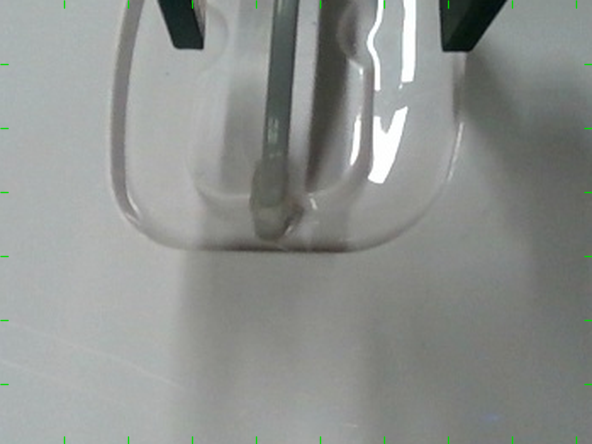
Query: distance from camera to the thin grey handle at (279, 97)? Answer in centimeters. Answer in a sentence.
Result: The distance from the camera to the thin grey handle at (279, 97) comes out to 16.2cm.
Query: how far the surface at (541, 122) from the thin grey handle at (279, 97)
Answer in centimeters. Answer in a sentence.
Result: The distance of the surface at (541, 122) from the thin grey handle at (279, 97) is about 6.3cm.
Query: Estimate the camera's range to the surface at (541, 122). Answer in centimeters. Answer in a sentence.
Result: The surface at (541, 122) sits 15.8cm from the camera.
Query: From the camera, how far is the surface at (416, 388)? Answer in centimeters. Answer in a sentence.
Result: The camera sees the surface at (416, 388) at a depth of 14.5cm.
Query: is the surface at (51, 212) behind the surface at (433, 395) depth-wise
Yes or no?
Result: Yes
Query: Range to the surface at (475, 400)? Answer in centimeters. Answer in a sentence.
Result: The surface at (475, 400) lies at roughly 14.1cm from the camera.
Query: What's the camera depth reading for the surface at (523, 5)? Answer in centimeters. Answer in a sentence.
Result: In this image, the depth of the surface at (523, 5) is roughly 16.8cm.
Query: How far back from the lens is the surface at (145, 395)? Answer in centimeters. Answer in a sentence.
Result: The estimated depth of the surface at (145, 395) from the camera is 15.8cm.
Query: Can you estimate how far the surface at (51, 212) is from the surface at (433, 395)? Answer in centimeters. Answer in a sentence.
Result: Taking depth into account, the surface at (433, 395) and the surface at (51, 212) are 11.3cm apart.
